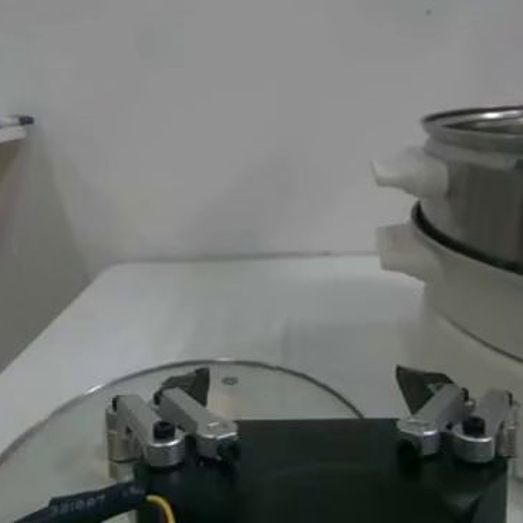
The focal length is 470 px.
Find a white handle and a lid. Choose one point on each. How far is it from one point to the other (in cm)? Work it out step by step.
White handle: pixel (412, 171), depth ≈ 30.8 cm
Lid: pixel (53, 464), depth ≈ 34.2 cm
Gap across the image ≈ 32.9 cm
Depth gap = 34.2 - 30.8 = 3.4 cm
Straight-line distance = √(gap across the image² + depth gap²) = √(32.9² + 3.4²) = 33.1 cm
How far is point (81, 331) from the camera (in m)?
0.53
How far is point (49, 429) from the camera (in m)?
0.38
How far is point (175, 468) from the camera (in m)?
0.15
